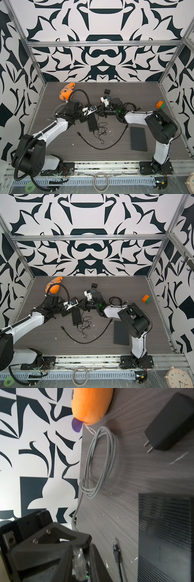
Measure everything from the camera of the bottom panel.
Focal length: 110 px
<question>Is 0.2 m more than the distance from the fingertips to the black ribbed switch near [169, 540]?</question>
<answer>yes</answer>
